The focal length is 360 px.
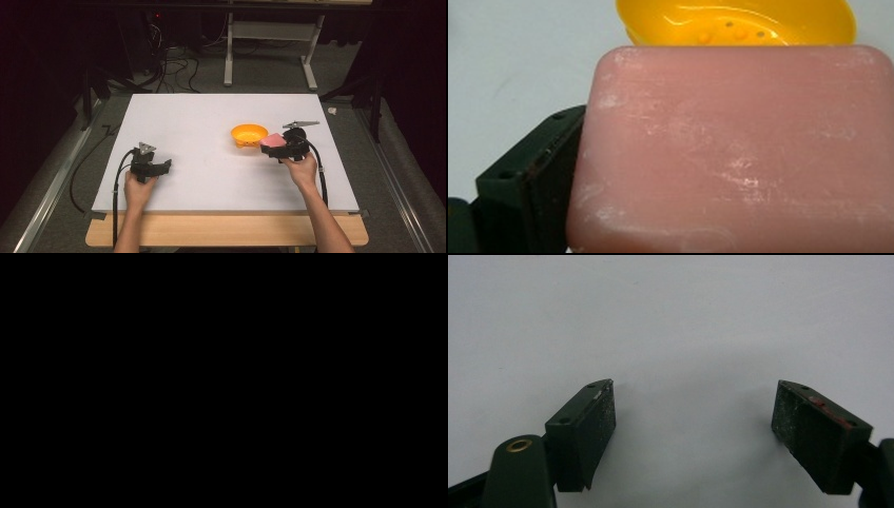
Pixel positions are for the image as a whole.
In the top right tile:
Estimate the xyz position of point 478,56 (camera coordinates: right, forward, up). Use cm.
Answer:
(-15.0, 29.4, 5.5)

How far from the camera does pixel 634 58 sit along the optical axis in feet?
0.281

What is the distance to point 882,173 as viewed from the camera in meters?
0.064

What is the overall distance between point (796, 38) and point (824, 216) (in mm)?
143

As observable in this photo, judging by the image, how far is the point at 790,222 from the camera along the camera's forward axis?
63 mm

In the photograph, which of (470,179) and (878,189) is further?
(470,179)

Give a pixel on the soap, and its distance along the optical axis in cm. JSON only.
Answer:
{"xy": [755, 156], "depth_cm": 7.0}

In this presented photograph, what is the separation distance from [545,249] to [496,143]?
193mm

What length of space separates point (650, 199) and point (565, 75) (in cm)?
20.7

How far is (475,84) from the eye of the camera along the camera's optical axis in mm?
279

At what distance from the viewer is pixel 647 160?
0.073 metres

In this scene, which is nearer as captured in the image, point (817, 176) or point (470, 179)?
point (817, 176)

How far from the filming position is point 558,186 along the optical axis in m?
0.079

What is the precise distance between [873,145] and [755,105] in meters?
0.025

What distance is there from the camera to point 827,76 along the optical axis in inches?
3.01

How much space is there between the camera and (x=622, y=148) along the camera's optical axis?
0.075 meters

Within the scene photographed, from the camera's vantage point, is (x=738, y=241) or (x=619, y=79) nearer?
(x=738, y=241)

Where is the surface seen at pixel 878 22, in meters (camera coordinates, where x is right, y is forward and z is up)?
(0.127, 0.202, 0.064)
